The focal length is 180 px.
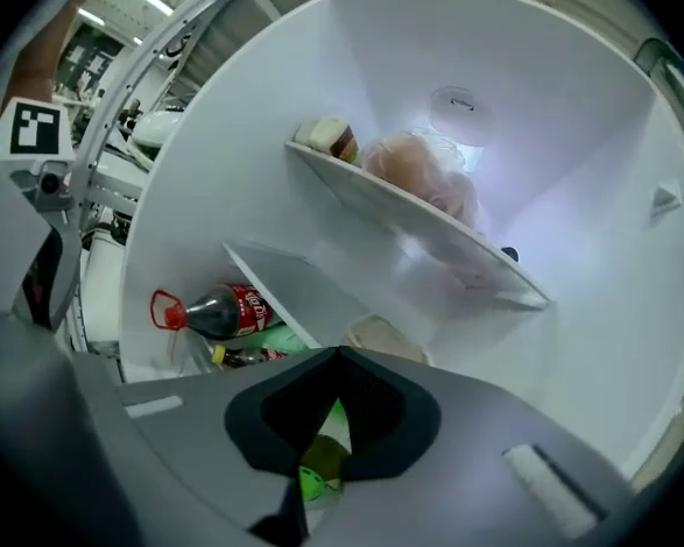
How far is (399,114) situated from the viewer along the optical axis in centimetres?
26.8

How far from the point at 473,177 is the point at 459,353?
1.139 ft

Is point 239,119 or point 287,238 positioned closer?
point 239,119

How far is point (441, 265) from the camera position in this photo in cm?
39.0

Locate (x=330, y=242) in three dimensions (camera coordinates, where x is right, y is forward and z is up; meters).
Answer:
(-0.033, 0.495, 0.088)

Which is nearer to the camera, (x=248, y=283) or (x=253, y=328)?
(x=253, y=328)

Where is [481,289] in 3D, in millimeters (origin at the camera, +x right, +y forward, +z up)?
(268, 287, -34)

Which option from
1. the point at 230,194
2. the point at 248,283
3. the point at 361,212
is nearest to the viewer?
the point at 230,194

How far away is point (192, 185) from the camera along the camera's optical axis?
0.17 metres

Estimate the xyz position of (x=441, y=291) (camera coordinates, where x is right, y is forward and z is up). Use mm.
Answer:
(238, 392, -46)

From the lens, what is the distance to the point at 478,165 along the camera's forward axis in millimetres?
256

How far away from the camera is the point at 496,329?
18.3cm

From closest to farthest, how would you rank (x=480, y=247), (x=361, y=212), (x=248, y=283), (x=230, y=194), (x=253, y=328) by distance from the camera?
(x=480, y=247)
(x=230, y=194)
(x=253, y=328)
(x=248, y=283)
(x=361, y=212)

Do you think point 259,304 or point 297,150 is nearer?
point 297,150

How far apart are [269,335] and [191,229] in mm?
266

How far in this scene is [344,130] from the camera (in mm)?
191

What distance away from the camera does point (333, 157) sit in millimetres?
200

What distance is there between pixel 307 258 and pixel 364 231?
179 millimetres

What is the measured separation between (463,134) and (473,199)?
0.529 ft

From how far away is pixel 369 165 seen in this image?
17.7 cm

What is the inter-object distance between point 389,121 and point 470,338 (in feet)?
1.47

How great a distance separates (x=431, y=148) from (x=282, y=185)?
9.87 inches

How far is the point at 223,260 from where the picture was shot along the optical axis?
28.9 cm
